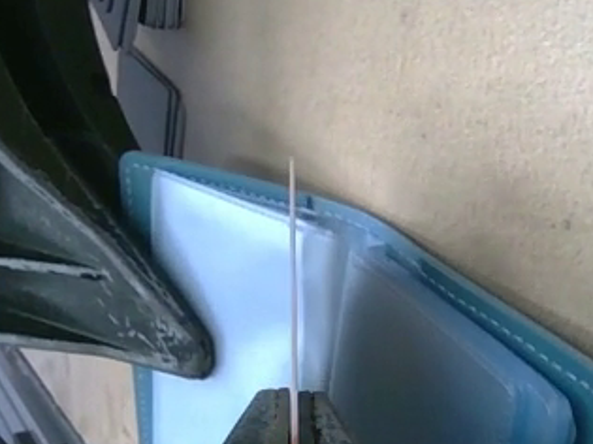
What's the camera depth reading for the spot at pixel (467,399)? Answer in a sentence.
The spot at pixel (467,399) lies at roughly 13.8 centimeters from the camera.
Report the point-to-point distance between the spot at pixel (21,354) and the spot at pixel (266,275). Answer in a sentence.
The direct distance between the spot at pixel (21,354) and the spot at pixel (266,275) works out to 47.3 centimeters.
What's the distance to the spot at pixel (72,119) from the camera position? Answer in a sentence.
The distance from the camera to the spot at pixel (72,119) comes out to 22.3 centimeters.
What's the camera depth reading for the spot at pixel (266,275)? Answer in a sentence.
Seen from the camera, the spot at pixel (266,275) lies at a depth of 18.5 centimeters.
